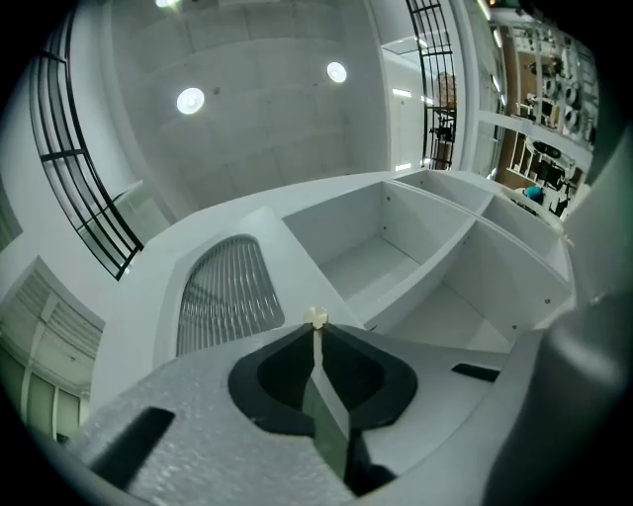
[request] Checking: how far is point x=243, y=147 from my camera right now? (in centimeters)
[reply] 282
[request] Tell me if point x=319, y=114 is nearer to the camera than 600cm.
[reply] Yes
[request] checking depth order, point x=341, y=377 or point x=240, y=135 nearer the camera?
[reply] point x=341, y=377
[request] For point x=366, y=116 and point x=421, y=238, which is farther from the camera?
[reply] point x=366, y=116
